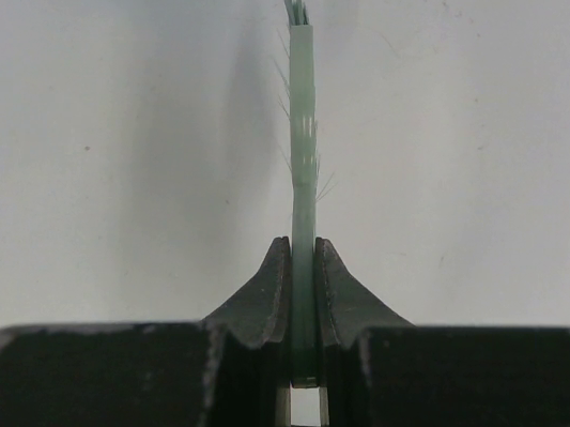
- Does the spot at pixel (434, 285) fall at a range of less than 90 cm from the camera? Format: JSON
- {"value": true}
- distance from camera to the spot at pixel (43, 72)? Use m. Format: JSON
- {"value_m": 0.409}
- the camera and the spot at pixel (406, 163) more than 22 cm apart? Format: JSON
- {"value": true}
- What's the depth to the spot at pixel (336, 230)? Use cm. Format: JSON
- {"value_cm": 41.1}
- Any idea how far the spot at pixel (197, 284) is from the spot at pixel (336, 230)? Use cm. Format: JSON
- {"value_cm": 14.4}
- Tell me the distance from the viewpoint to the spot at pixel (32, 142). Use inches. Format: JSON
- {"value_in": 16.1}
